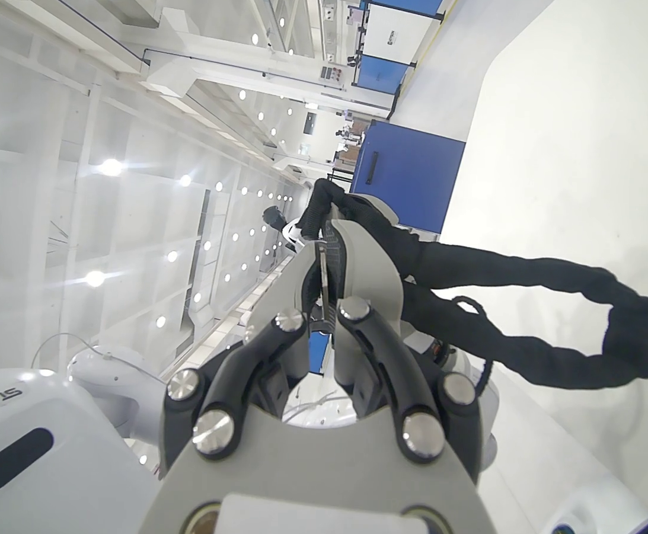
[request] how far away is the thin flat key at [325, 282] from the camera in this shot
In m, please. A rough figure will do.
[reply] Approximately 0.12m.
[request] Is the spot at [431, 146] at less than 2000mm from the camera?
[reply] yes
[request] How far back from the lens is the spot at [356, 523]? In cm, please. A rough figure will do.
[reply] Approximately 5cm.
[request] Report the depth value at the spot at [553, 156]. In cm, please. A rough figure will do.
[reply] It's about 38cm away.
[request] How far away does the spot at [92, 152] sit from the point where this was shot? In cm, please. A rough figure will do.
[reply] Roughly 279cm.
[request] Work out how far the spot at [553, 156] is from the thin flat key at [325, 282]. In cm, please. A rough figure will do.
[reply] Roughly 43cm in a straight line.
